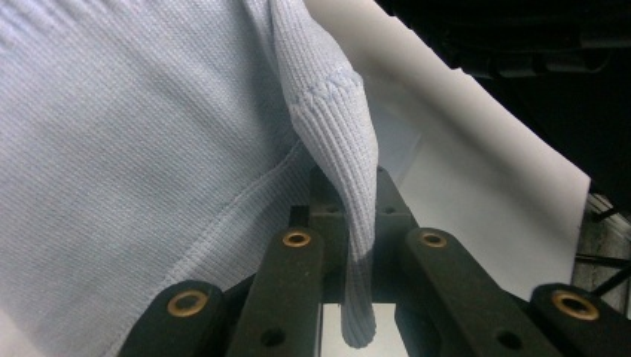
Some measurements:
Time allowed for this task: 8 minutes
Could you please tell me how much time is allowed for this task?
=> The time allowed for this task is 8 minutes.
What depth would a depth sensor at the camera report for the ribbed hem near (338, 149)? (Unit: centimeters) Number only.
=> 8.9
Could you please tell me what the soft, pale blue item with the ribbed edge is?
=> It is a piece of knitted fabric, probably part of a garment.
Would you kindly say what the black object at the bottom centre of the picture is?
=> It is a robotic or hand-held gripper.
Give the 3D distance separating the ribbed hem near (338, 149) and the point at (407, 247). (Unit: centimeters) Number only.
=> 3.2
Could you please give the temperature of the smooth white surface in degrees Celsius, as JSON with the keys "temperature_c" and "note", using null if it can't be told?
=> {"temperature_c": null, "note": "The temperature of the surface can't be told from a photo."}
